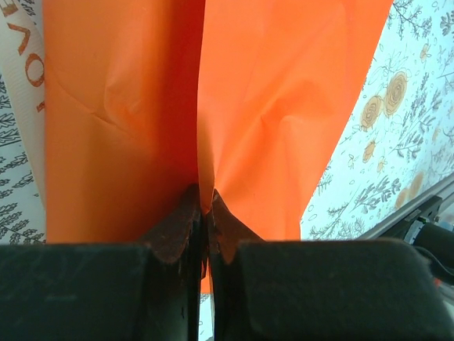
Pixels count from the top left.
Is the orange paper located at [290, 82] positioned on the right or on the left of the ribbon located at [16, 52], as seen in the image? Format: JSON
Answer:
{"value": "right"}
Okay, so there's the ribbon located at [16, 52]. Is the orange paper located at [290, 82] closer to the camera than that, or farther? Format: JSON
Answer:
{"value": "farther"}
